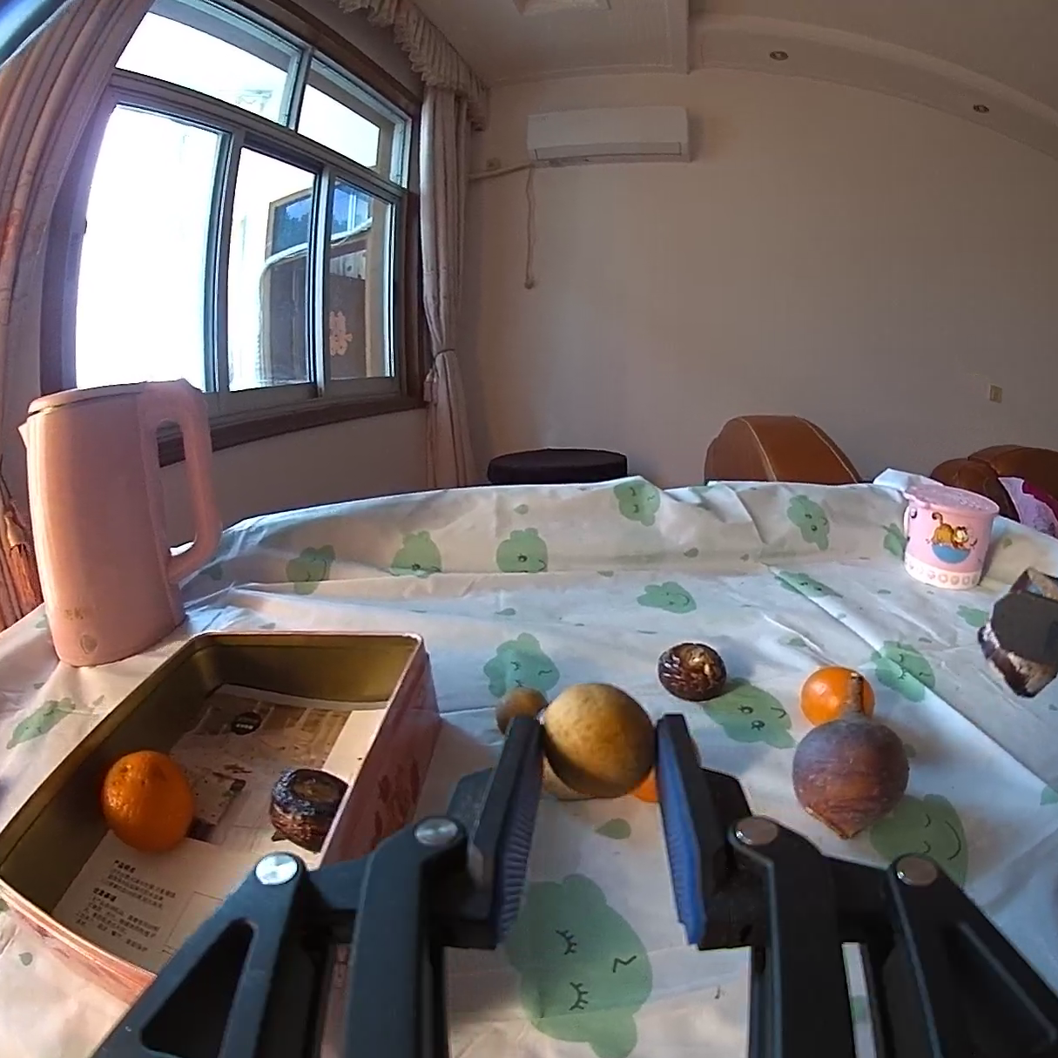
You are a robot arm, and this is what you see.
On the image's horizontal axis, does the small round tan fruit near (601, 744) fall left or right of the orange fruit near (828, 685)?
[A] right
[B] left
[B] left
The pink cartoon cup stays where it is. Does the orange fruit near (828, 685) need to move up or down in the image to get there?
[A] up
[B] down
[A] up
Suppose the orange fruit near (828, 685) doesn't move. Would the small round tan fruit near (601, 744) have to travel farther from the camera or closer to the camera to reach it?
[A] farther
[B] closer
[A] farther
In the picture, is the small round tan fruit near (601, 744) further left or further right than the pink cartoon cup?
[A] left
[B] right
[A] left
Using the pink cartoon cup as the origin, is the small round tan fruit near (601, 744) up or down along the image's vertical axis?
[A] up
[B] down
[B] down
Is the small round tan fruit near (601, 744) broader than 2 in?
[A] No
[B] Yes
[A] No
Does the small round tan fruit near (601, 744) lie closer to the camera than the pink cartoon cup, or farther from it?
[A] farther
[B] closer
[B] closer
